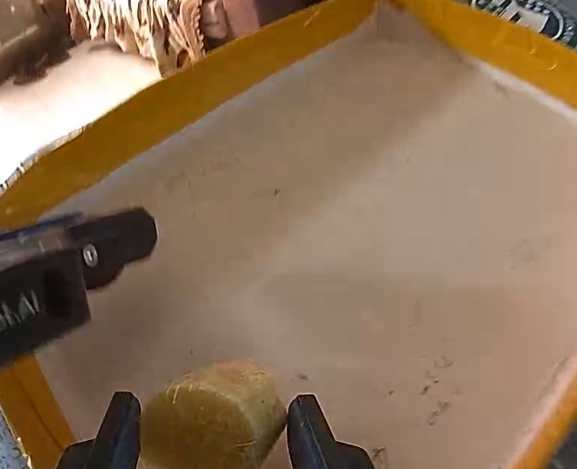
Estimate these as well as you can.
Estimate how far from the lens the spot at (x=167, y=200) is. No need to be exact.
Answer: 22 cm
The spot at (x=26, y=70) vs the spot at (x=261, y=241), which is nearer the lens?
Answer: The spot at (x=261, y=241)
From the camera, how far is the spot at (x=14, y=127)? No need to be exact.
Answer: 191 cm
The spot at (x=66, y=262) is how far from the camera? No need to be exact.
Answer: 8 cm
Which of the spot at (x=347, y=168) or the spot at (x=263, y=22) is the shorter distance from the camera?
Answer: The spot at (x=347, y=168)
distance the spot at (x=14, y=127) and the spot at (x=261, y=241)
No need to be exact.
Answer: 222 cm
